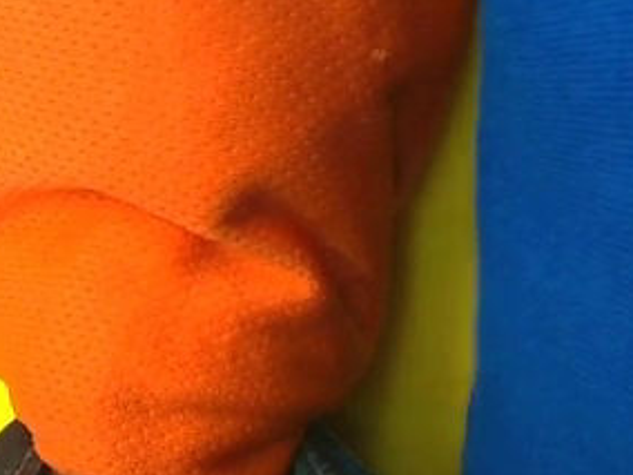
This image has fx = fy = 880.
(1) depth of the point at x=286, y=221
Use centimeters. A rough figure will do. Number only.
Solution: 10
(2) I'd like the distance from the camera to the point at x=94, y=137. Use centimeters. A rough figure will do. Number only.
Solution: 10
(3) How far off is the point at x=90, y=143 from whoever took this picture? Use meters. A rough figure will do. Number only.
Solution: 0.10
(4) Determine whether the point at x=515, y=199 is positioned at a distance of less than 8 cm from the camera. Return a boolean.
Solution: False
